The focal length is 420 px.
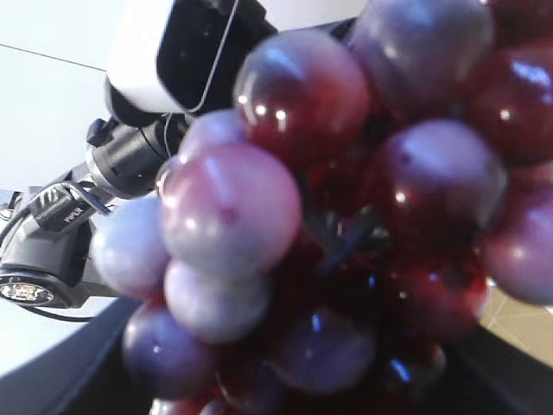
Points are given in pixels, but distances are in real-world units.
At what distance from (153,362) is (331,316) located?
0.034 metres

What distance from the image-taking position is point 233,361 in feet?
0.282

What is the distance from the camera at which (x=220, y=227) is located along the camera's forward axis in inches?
2.66

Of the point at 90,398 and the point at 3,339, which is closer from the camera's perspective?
the point at 90,398

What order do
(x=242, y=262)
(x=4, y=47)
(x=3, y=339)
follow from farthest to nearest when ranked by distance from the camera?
(x=3, y=339) → (x=4, y=47) → (x=242, y=262)

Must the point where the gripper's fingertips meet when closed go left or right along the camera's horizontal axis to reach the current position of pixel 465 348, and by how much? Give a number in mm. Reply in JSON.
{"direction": "right", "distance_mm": 35}

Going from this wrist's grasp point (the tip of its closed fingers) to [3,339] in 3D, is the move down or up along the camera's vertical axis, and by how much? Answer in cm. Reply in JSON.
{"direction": "down", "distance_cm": 46.1}

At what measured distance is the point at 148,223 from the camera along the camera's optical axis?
0.084 m

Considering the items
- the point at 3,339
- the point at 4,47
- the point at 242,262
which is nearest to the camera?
the point at 242,262

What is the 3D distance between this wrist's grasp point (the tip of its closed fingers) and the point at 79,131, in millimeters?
1068

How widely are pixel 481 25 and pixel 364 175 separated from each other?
0.107 ft

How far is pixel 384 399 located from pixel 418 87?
0.195 feet

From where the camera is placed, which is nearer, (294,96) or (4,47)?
(294,96)

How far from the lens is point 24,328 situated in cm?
138.9

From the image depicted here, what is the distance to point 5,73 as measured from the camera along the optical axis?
0.926m

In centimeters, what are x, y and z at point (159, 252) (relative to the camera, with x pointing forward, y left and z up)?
(8.2, 2.3, -1.2)

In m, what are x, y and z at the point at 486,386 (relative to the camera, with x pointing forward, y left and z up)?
(0.067, -0.033, -0.031)

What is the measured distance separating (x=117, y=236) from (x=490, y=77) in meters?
0.075

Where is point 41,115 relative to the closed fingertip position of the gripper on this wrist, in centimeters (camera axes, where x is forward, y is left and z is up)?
(88.8, 55.8, 20.5)

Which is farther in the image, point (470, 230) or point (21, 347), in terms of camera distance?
point (21, 347)

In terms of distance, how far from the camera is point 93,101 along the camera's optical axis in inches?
39.31

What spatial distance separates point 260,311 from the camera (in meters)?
0.079

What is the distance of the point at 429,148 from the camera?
0.241ft

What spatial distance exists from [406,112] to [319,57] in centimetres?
1.9

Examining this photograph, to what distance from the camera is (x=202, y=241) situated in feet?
0.224

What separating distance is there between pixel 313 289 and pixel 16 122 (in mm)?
1139

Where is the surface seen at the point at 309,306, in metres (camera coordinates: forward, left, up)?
(0.081, -0.006, -0.022)
